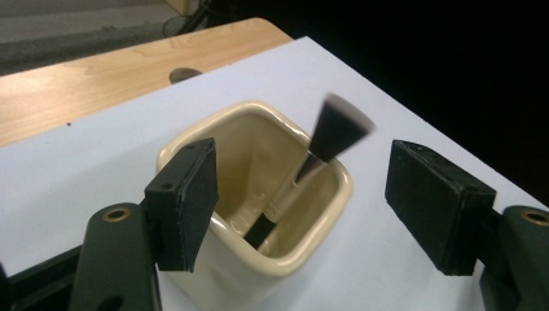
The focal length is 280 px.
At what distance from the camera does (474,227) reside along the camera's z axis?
0.072 m

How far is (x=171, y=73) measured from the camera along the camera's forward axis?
0.355m

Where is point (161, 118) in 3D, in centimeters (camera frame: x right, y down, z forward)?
(-11.0, -3.6, 27.5)

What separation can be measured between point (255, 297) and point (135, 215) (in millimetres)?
84

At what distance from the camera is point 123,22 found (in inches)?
62.97

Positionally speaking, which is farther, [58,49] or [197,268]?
[58,49]

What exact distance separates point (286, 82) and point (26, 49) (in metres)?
1.470

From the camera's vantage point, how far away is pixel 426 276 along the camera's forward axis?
0.850 ft

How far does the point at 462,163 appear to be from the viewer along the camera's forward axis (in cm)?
40.2

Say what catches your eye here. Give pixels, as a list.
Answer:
- brush [304, 170]

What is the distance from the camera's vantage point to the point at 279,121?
163 mm

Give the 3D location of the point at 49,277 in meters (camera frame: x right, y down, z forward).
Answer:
(-0.049, 0.027, 0.061)

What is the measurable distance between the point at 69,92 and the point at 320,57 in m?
0.355

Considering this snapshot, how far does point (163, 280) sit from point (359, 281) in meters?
0.155

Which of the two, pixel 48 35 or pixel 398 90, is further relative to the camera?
pixel 48 35

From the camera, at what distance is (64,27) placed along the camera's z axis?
141.6 centimetres

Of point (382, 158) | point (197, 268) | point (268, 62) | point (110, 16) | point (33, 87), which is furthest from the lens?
point (110, 16)

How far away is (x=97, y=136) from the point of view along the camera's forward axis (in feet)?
0.786
